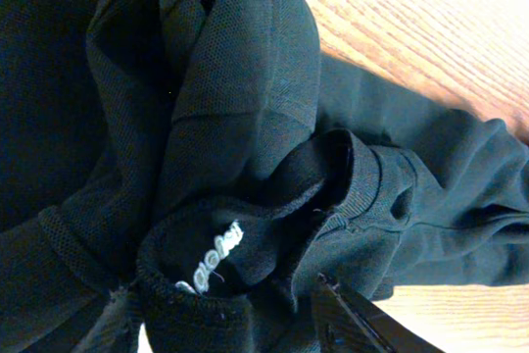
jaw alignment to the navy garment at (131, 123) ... Left by 3.6 centimetres; up by 3.8 centimetres
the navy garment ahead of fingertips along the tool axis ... 4.5 centimetres
